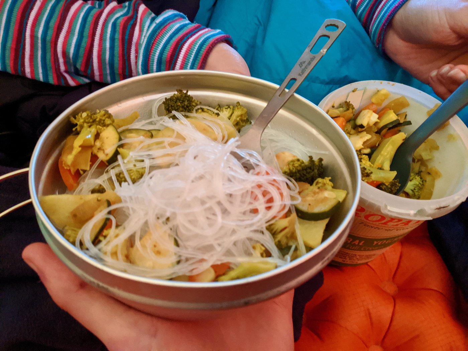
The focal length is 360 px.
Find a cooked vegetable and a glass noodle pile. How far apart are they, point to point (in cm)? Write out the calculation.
Cooked vegetable: pixel (74, 207), depth ≈ 19.0 cm
Glass noodle pile: pixel (190, 199), depth ≈ 20.0 cm
Gap in the image plane ≈ 5.9 cm
Depth gap = 20.0 - 19.0 = 1.0 cm
Straight-line distance = √(gap in the image plane² + depth gap²) = √(5.9² + 1.0²) = 6.0 cm
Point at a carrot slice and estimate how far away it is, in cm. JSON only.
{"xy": [69, 176], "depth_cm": 21.0}
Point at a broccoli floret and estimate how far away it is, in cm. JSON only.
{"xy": [122, 179], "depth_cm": 21.2}
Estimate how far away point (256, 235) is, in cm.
19.8
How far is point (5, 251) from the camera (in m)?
0.28
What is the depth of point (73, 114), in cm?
21.2
